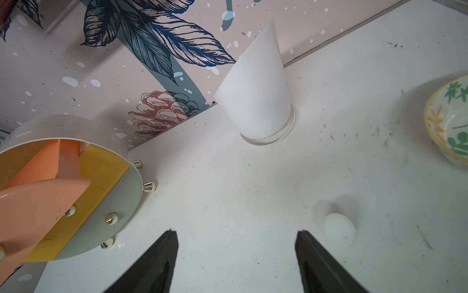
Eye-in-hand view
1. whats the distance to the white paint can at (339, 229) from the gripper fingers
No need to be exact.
~153 millimetres
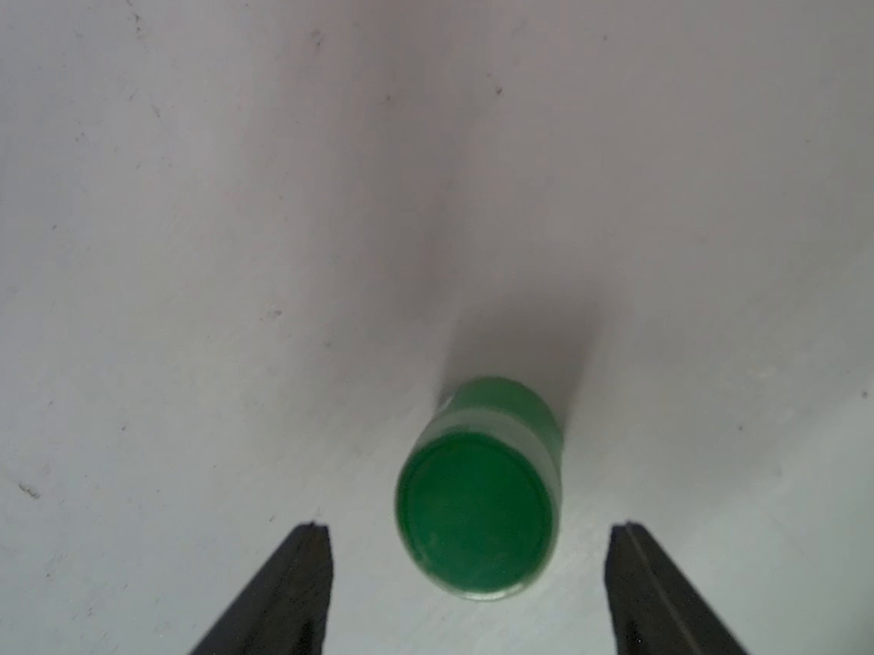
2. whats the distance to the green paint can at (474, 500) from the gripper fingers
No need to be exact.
~8 millimetres
